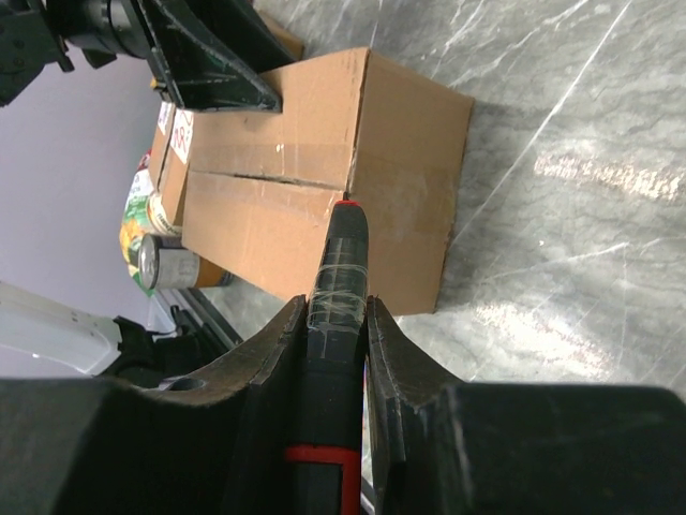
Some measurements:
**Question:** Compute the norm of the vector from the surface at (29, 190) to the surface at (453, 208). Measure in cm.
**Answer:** 73.5 cm.

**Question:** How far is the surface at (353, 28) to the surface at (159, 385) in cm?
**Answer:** 53.0 cm.

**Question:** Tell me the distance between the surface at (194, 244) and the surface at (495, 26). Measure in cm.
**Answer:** 32.4 cm.

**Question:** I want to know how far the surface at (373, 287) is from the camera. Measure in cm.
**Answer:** 27.0 cm.

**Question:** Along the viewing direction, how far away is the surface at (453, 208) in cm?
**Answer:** 30.9 cm.

